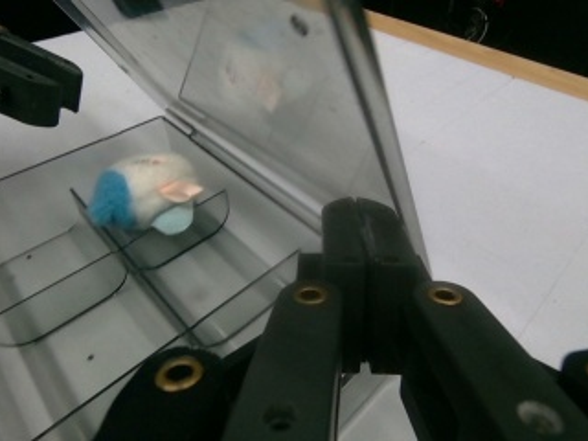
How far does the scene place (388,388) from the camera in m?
0.16

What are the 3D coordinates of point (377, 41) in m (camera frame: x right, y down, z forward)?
(0.091, -0.194, 0.425)

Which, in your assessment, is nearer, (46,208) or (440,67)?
(46,208)

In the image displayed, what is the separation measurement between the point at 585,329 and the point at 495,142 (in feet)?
0.51

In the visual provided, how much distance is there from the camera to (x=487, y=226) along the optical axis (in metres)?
0.22

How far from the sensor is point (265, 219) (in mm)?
234

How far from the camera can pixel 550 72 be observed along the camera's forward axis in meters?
0.40

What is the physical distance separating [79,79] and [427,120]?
235 millimetres

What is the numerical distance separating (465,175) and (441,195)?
29mm

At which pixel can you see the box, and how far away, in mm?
(15, 304), 198 mm

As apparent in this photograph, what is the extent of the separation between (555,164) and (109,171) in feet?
0.92

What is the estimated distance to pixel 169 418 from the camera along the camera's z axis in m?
0.05

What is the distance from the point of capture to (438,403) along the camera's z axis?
0.06m

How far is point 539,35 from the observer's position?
142.5 centimetres

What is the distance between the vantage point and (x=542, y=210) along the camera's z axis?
232 mm

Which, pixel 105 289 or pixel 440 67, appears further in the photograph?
pixel 440 67

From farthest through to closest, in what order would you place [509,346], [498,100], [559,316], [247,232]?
[498,100]
[247,232]
[559,316]
[509,346]

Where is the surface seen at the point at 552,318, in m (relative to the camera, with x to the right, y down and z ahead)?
(0.122, 0.046, 0.179)

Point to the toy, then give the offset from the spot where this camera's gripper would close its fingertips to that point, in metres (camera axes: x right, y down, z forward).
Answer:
(149, 193), offset (-0.084, -0.019, 0.079)
